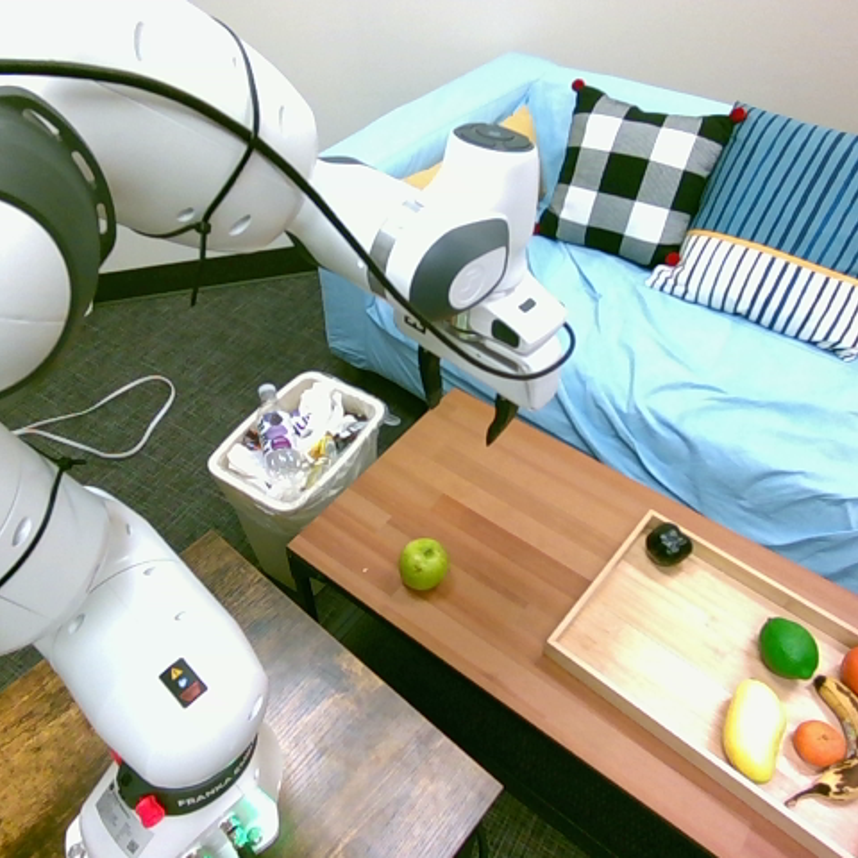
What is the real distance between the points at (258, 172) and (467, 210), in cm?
24.3
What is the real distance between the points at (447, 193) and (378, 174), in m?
0.08
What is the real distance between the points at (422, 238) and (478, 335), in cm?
19.0
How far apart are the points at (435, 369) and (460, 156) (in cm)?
28.3
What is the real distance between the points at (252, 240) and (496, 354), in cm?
37.5
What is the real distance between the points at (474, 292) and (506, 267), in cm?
4.5
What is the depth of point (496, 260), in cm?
59.1
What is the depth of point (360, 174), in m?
0.61
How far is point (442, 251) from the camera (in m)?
0.56
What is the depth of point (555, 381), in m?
0.72
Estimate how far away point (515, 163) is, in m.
0.58
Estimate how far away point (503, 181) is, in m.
0.58
